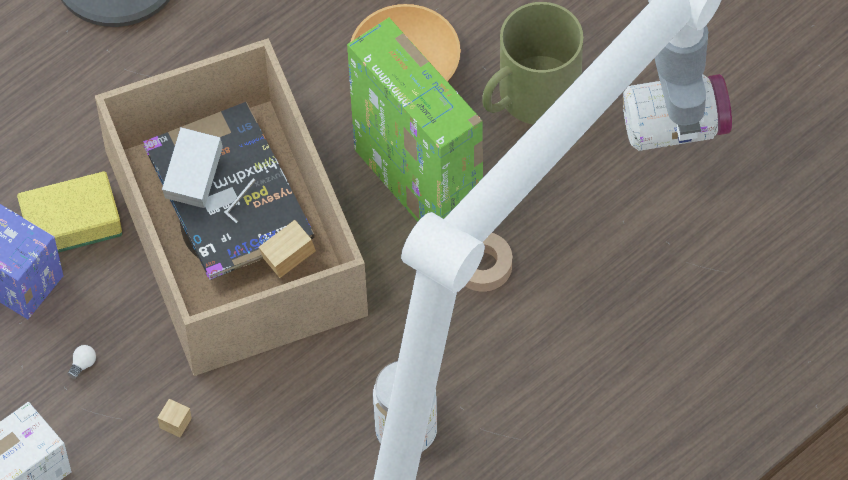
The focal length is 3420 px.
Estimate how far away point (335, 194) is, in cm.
378.2
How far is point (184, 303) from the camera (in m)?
3.716
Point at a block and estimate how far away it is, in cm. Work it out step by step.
Location: (287, 248)
Edges: (268, 263), (306, 234)
Size in the image = √((306 - 268)² + (263 - 234)²) = 48 px
True size ≈ 5.1 cm
Distance from the camera = focal length · true size / size in the image = 3420 · 5.1 / 48 = 363.4 cm
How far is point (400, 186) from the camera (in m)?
3.741
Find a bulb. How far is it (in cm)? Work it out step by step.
Location: (81, 360)
Edges: (67, 373), (92, 348)
Size in the image = √((92 - 67)² + (373 - 348)²) = 35 px
True size ≈ 3.7 cm
Distance from the camera = focal length · true size / size in the image = 3420 · 3.7 / 35 = 361.5 cm
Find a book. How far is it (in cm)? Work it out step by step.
Location: (230, 178)
Edges: (178, 214), (278, 165)
Size in the image = √((278 - 178)² + (214 - 165)²) = 111 px
True size ≈ 12.3 cm
Distance from the camera = focal length · true size / size in the image = 3420 · 12.3 / 111 = 379.0 cm
